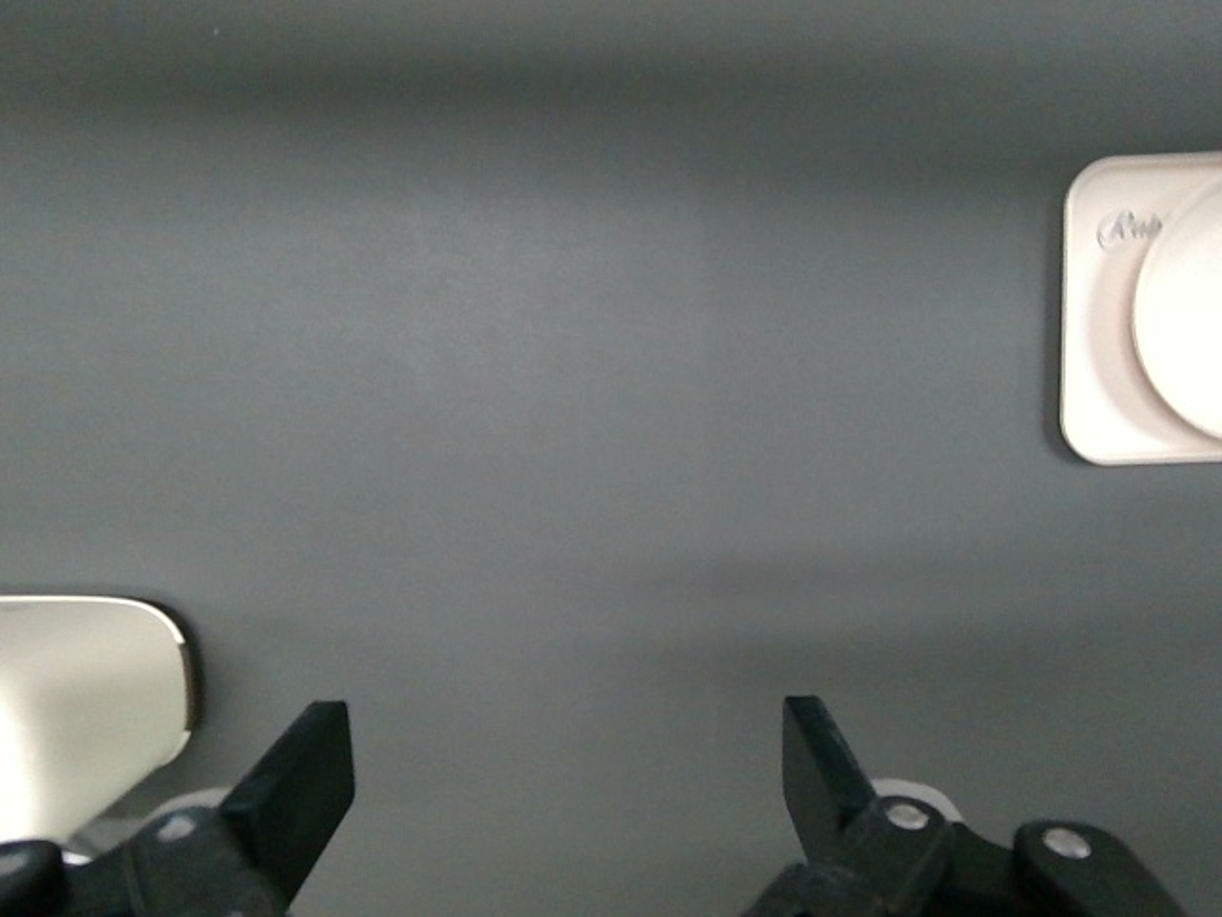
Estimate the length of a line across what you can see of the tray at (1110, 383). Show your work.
Physical size ≈ 22.5 cm
Edges: (1140, 155), (1140, 463)
Size in the image = 463 − 155 = 308 px
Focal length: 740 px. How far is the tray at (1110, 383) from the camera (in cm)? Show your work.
Distance = focal length × physical size / size in the image = 740 × 22.5 / 308 = 54.1 cm
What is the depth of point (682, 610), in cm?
57.0
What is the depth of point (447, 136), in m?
0.538
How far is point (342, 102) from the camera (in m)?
0.536
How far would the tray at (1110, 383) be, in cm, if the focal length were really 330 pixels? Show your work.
Distance = focal length × physical size / size in the image = 330 × 22.5 / 308 = 24.1 cm
